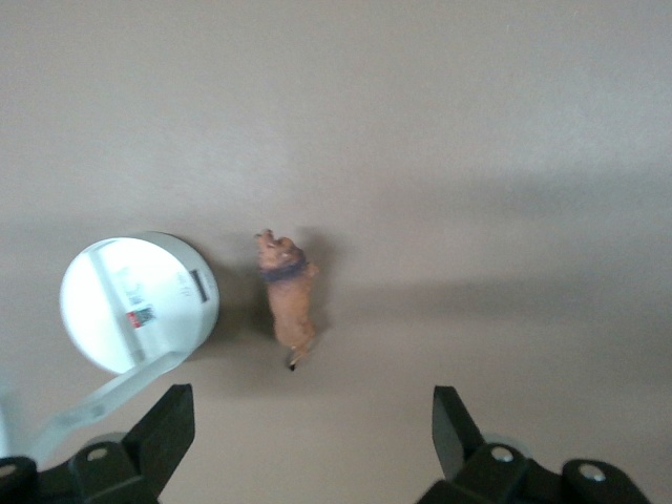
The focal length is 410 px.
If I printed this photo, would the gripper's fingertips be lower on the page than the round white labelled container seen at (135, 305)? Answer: Yes
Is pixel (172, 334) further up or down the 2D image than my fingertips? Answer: Up
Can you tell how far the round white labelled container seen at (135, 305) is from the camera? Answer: 32cm
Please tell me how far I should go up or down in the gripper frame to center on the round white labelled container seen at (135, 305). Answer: Up 1cm
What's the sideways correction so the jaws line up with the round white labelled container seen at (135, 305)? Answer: Left 15cm
